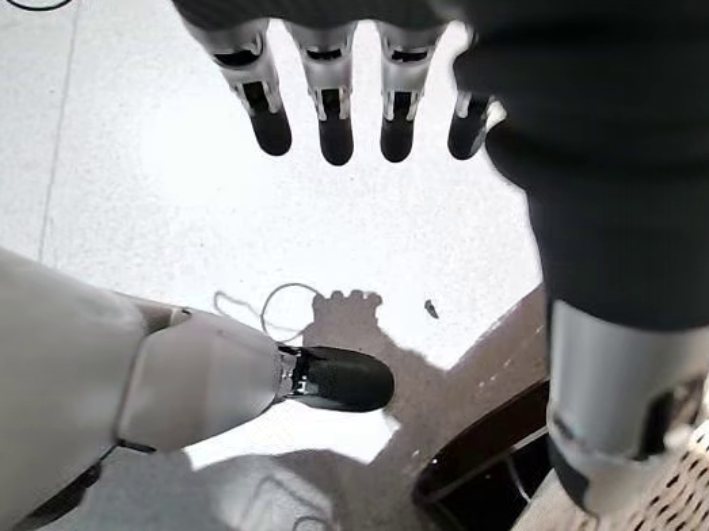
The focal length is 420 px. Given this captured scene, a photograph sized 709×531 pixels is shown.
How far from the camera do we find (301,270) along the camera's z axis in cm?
54.1

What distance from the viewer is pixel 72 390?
0.17m

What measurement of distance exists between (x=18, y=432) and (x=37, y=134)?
53.4cm

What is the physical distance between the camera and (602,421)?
7.9 cm

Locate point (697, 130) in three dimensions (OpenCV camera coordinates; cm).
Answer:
(3.8, -1.5, 4.8)

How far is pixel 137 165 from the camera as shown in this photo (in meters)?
0.55

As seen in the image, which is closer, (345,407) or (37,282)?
(37,282)

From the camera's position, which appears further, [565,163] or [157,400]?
[157,400]

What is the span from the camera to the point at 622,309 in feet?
0.21

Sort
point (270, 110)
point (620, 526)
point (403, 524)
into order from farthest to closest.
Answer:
point (403, 524) > point (620, 526) > point (270, 110)

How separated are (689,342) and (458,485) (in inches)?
15.44

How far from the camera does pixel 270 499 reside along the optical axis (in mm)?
474

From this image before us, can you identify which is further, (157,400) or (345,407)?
(345,407)

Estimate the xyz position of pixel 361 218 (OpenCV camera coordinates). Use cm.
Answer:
(0.9, -6.3, 56.9)

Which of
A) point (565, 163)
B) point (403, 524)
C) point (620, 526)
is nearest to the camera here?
point (565, 163)

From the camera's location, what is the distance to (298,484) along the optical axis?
1.580ft

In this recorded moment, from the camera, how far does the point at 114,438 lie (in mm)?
193

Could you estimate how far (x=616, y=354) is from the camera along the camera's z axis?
7.0cm

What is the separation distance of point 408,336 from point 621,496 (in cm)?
44.8

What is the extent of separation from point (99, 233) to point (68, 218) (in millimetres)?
42

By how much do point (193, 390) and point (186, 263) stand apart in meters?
0.33

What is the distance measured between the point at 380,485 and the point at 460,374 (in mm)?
163

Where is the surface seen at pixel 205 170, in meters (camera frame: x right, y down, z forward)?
(-0.197, -0.126, 0.559)
